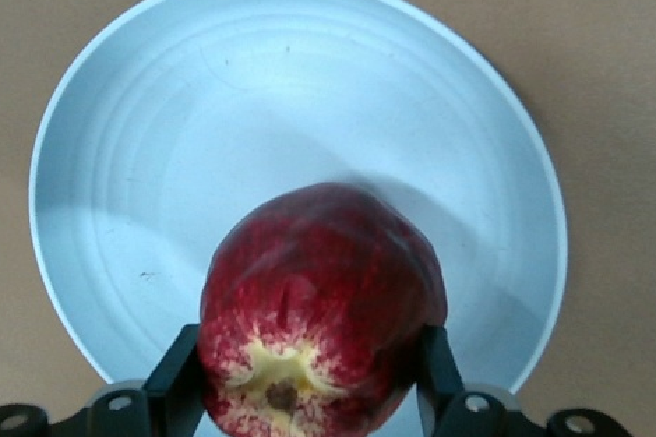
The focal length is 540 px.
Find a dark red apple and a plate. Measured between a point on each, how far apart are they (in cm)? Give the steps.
Dark red apple: pixel (324, 285), depth ≈ 13.5 cm
Plate: pixel (244, 87), depth ≈ 20.2 cm
Difference across the image ≈ 6.7 cm
Depth difference = 20.2 − 13.5 = 6.7 cm
Distance = √(difference across the image² + depth difference²) = √(6.7² + 6.7²) = 9.5 cm
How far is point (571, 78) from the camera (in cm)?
19.0
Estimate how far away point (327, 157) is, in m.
0.206
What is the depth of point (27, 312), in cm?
25.6
